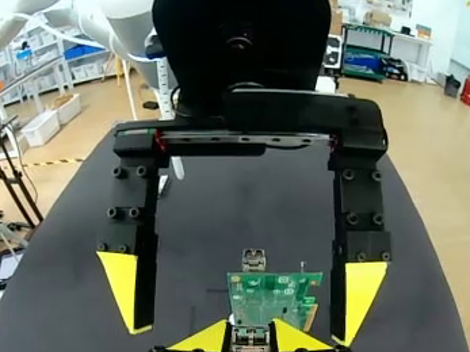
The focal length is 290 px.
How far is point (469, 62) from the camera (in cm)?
304.8
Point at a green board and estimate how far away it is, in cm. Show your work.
Position in the image: (262, 297)
Edges: (230, 301), (316, 301)
Apparent span = 316 - 230 = 86 px
Actual span ≈ 6.5 cm
Depth = focal length · actual span / apparent span = 290 · 6.5 / 86 = 21.9 cm
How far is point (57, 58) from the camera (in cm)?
261.1
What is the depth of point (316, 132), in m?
0.125
